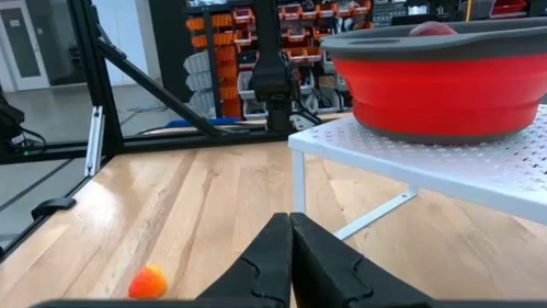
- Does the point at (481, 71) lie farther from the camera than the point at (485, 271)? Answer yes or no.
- no
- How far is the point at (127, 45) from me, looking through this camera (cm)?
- 491.3 centimetres
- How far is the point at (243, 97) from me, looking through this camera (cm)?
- 258.8 centimetres
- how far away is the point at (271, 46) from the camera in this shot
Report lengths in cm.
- 68.3 centimetres
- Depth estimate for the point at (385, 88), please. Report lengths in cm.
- 25.6 centimetres
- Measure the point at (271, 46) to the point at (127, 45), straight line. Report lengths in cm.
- 488.0 centimetres
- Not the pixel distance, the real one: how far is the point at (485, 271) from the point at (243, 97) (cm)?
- 234.2 centimetres
